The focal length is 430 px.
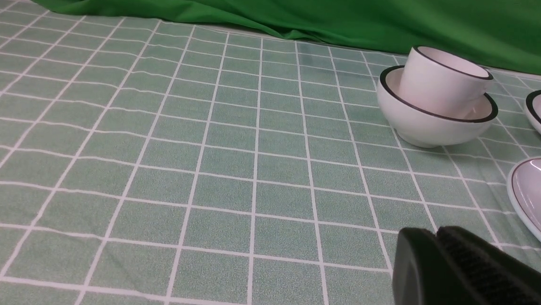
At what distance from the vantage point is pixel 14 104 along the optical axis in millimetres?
377

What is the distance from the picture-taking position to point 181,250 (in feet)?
0.912

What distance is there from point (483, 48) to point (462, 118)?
11.70 inches

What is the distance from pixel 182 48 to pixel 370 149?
26.9cm

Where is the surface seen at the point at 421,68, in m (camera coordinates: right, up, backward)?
(0.137, 0.076, -0.390)

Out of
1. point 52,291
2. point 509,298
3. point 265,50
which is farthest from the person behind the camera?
point 265,50

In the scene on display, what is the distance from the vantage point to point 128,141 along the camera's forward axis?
36.3cm

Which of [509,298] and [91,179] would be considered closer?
[509,298]

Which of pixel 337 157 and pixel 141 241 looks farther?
pixel 337 157

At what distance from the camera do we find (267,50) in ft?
1.871

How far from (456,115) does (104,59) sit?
0.371 m

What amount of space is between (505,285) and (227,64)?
458mm

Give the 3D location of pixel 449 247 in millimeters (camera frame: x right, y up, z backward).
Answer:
(43, -23, -103)

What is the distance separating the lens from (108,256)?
0.265 m

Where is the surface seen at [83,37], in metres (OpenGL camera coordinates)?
(-0.223, 0.137, -0.509)

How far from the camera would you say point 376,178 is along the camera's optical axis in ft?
1.244

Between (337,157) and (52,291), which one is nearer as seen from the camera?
(52,291)

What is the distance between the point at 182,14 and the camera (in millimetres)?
592

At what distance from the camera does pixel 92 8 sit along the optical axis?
56.0 cm

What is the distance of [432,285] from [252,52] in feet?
1.628

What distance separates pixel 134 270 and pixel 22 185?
0.111m

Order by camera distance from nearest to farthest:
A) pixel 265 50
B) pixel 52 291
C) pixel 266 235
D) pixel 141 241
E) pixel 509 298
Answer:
pixel 509 298 < pixel 52 291 < pixel 141 241 < pixel 266 235 < pixel 265 50

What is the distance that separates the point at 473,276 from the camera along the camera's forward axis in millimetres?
92
